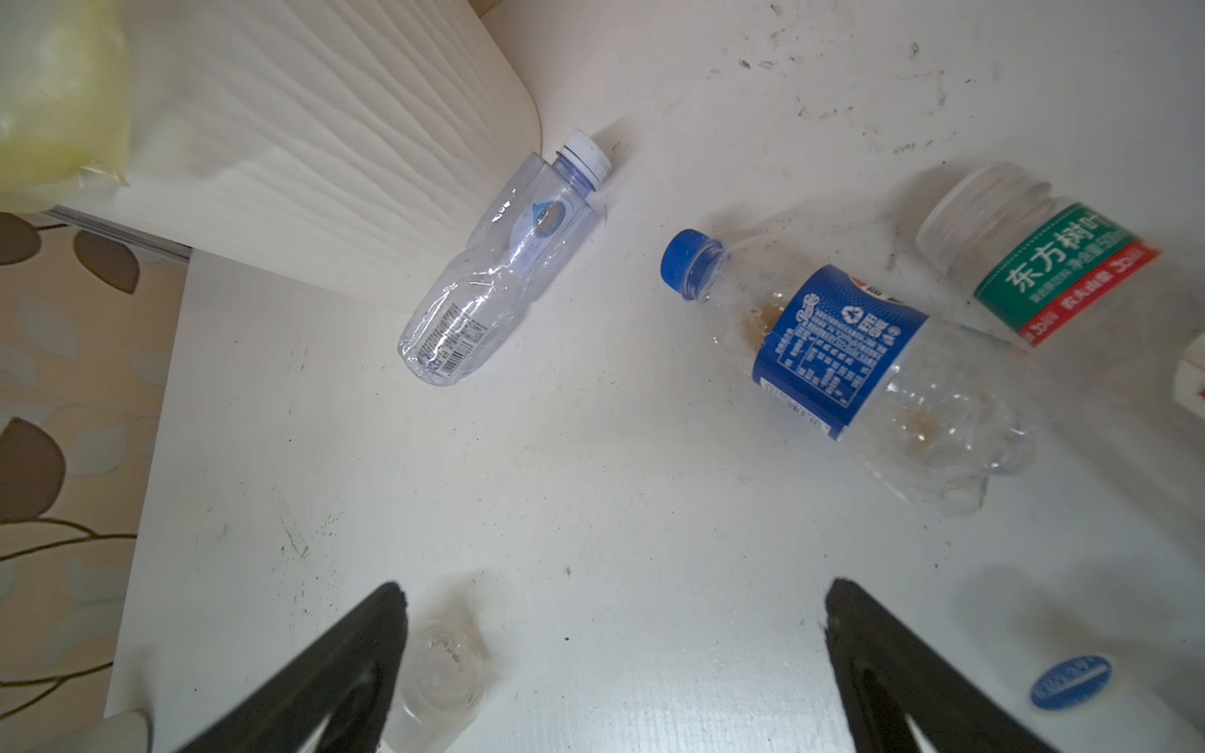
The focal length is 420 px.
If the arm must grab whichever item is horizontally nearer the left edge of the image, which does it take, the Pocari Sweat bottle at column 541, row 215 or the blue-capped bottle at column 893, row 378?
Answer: the Pocari Sweat bottle
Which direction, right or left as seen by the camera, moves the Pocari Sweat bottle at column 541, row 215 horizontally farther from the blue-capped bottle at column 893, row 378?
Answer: left
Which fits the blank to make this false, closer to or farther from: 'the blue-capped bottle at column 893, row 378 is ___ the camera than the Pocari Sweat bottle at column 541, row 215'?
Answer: farther from
